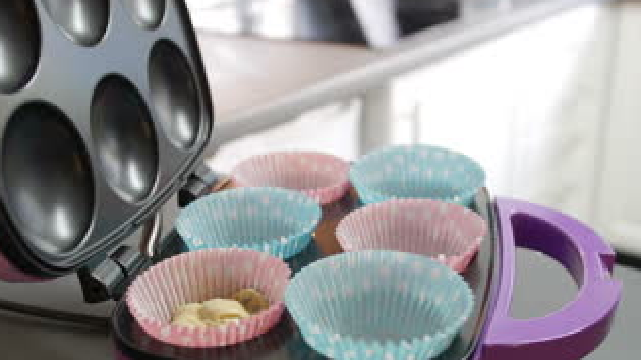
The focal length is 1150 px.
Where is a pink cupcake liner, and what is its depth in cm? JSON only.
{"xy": [204, 287], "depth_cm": 47.7}
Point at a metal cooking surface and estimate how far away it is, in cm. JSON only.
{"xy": [294, 348], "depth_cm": 42.4}
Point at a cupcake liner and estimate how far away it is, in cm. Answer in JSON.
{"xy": [379, 308], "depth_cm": 46.5}
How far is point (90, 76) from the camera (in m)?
0.49
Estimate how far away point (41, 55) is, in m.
0.46
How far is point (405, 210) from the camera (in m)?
0.50
